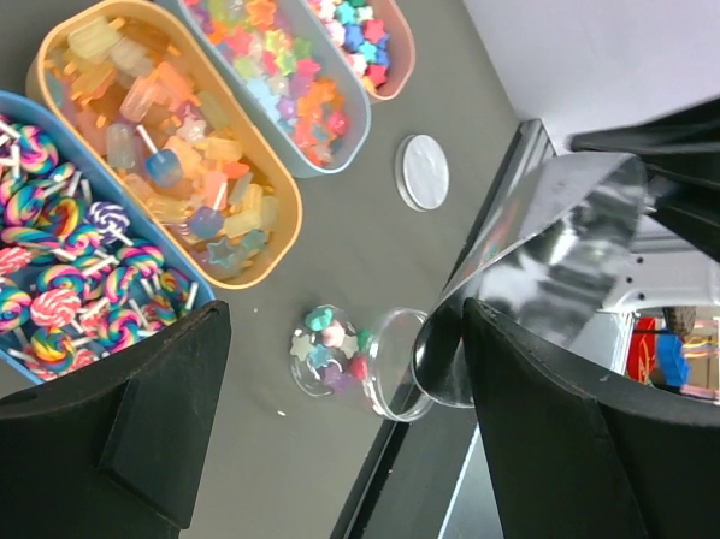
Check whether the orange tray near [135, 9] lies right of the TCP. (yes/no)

No

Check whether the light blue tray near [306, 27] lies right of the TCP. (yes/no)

No

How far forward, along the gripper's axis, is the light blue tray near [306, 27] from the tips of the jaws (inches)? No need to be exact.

12 in

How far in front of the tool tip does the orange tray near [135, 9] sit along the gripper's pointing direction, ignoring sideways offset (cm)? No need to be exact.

21 cm

